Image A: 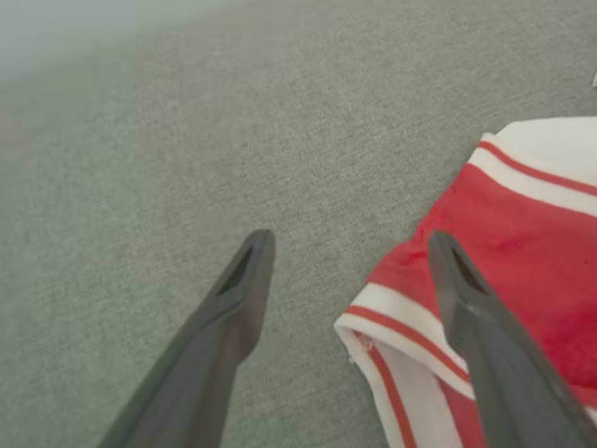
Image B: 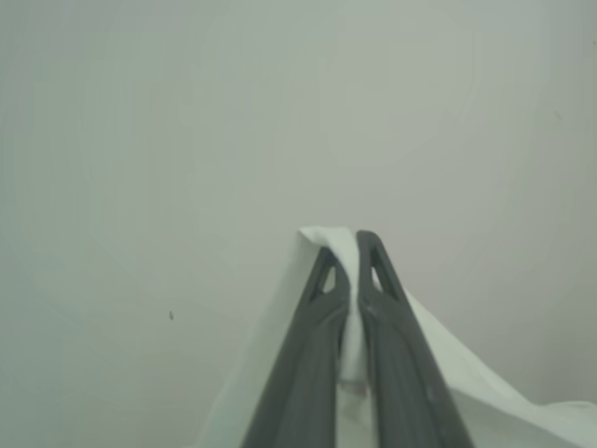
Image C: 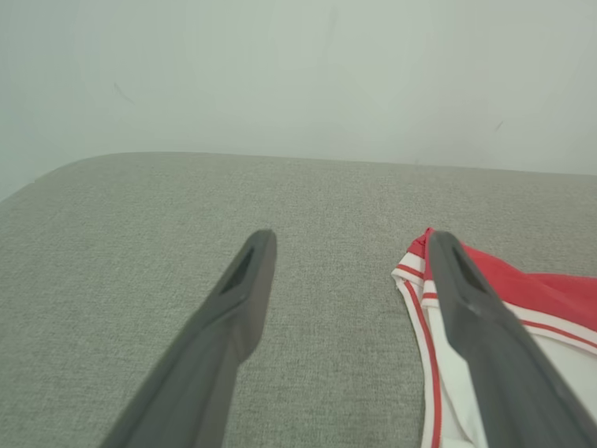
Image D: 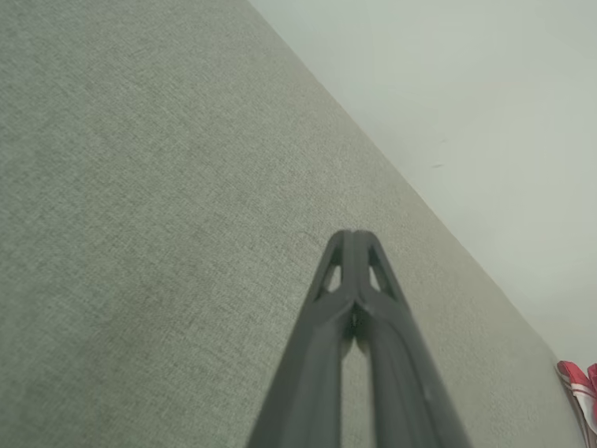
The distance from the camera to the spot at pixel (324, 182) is 12.5 inches.
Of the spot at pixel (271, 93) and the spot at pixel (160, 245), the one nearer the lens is the spot at pixel (160, 245).
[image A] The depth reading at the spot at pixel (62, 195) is 6.6 inches.
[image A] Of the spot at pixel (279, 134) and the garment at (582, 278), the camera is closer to the garment at (582, 278).
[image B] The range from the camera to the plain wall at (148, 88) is 12.9 inches.
